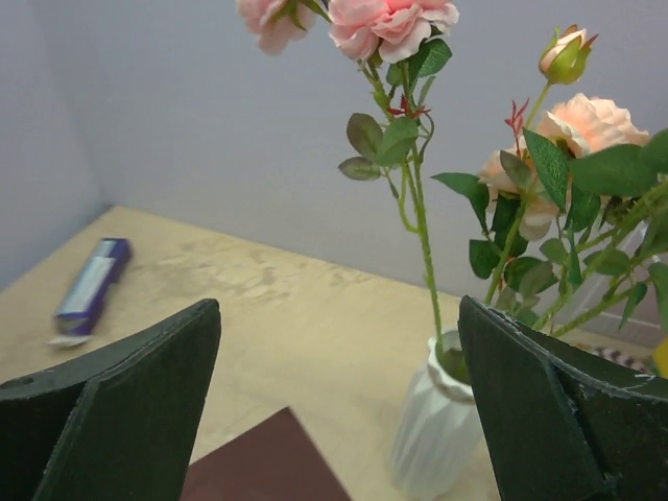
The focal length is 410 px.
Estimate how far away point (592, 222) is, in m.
0.253
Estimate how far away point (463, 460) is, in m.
0.401
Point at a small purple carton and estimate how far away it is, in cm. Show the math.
Pixel: (79, 312)
Edges: (74, 283), (104, 299)
Apparent span = sqrt((104 - 74)^2 + (299 - 283)^2) = 34 px
Actual span: about 5.2 cm
Depth = focal length * actual span / apparent span = 410 * 5.2 / 34 = 62.7 cm
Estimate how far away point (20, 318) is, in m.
0.640
